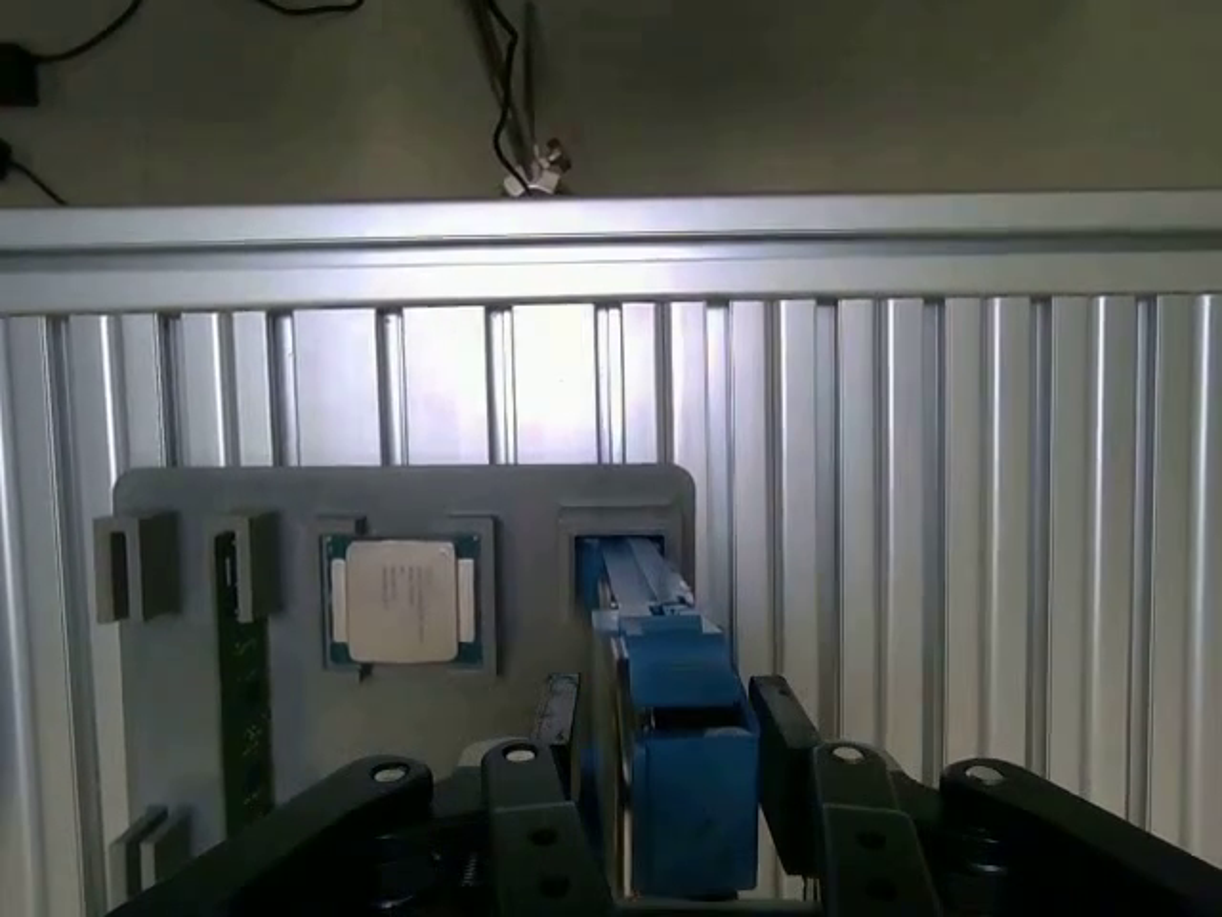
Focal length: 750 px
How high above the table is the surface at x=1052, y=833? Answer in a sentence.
Relative to the table, the height of the surface at x=1052, y=833 is 0.189 metres.

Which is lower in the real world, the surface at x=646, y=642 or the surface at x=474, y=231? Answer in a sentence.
The one that's lower is the surface at x=474, y=231.

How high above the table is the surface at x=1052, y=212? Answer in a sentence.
Measured up from the table, the surface at x=1052, y=212 is at 0.000 metres.

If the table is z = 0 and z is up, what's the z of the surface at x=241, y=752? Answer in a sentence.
Relative to the table, the height of the surface at x=241, y=752 is 0.026 metres.

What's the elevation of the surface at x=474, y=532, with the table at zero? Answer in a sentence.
The surface at x=474, y=532 is 0.017 metres above the table.

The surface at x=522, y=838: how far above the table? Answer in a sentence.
Measured up from the table, the surface at x=522, y=838 is at 0.192 metres.

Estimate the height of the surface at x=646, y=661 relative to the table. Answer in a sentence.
Relative to the table, the height of the surface at x=646, y=661 is 0.151 metres.

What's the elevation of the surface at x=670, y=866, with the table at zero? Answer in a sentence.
Relative to the table, the height of the surface at x=670, y=866 is 0.163 metres.

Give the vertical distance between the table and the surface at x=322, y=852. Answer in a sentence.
The surface at x=322, y=852 is 0.190 metres above the table.

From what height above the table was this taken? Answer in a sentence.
The lens's height over the table is 0.273 metres.

